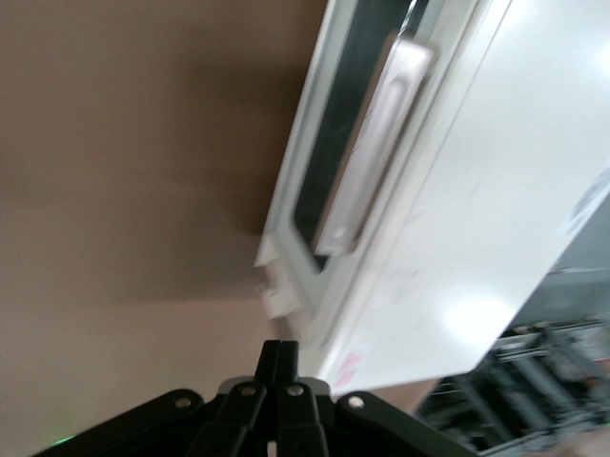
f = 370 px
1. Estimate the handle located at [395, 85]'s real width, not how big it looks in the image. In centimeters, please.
2.5 cm
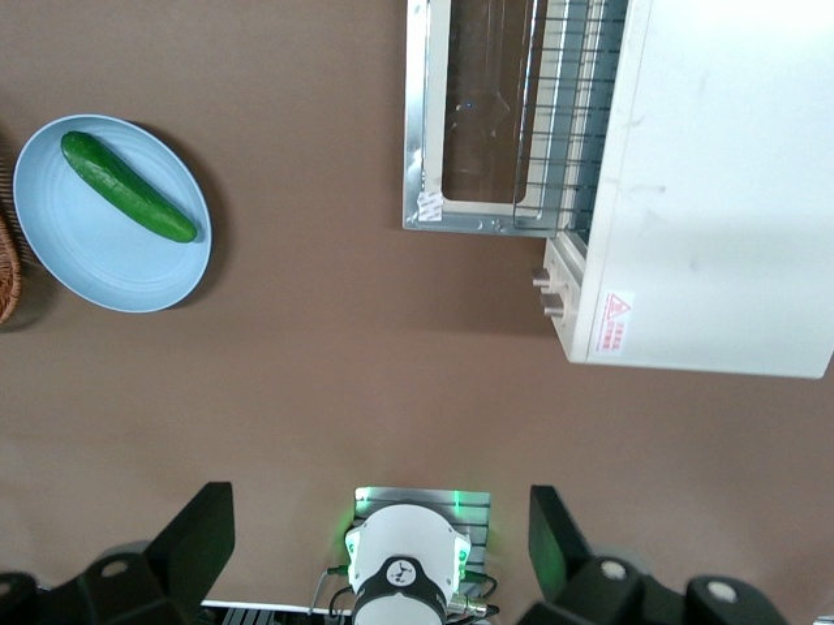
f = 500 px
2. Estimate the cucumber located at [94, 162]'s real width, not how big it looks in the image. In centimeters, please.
4.2 cm
